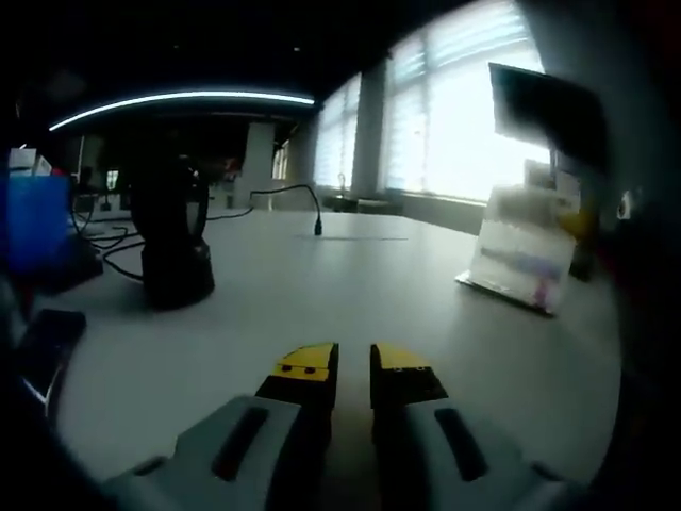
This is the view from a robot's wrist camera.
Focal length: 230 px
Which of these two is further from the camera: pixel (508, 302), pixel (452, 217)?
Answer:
Pixel (452, 217).
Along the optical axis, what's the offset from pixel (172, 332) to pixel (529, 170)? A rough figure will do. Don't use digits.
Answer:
Five hundred nine millimetres.
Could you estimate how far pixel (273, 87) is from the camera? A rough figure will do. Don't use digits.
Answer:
Two thousand eight hundred ninety-eight millimetres.
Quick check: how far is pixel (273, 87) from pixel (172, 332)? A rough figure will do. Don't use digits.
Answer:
Four thousand five millimetres.
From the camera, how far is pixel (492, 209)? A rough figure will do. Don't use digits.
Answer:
Two hundred eighty-eight millimetres.
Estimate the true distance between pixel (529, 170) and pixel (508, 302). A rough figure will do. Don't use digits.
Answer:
Seven hundred fifty-nine millimetres.
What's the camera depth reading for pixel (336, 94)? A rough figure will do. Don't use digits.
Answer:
Three thousand one hundred fifty-six millimetres.
